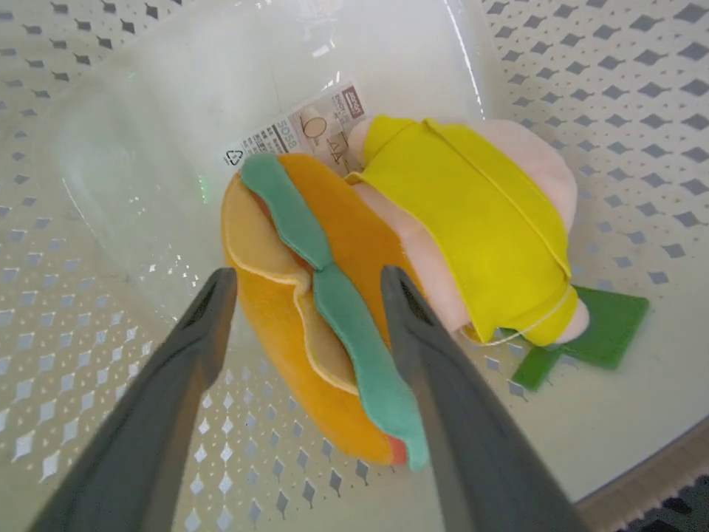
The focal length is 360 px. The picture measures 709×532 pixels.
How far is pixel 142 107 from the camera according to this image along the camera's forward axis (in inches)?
6.82

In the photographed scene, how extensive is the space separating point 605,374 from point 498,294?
0.186ft

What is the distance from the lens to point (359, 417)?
0.12m

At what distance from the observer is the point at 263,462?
174 mm

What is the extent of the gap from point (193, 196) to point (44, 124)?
3.01 inches

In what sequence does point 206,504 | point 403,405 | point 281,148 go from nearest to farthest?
point 403,405
point 206,504
point 281,148

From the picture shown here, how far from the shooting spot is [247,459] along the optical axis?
0.18 metres

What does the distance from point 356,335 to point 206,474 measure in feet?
0.38

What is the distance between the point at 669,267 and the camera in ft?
0.51

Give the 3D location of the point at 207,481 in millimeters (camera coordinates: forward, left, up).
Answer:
(166, 70, -103)

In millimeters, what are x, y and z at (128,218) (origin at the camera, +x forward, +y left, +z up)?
(193, 130, 27)

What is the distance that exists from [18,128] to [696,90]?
0.890 ft

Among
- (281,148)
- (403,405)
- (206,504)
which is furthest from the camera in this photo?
(281,148)

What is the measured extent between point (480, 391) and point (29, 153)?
0.682 ft

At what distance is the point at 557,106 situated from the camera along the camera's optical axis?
0.19m

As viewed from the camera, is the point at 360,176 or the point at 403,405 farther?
the point at 360,176

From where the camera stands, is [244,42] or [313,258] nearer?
[313,258]

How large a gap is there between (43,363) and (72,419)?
0.088 feet

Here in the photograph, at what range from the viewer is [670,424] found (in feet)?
0.43

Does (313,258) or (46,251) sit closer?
(313,258)

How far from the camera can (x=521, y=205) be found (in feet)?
0.48

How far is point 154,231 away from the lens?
0.20m

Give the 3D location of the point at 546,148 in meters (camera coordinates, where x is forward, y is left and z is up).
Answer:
(0.164, -0.084, 0.052)
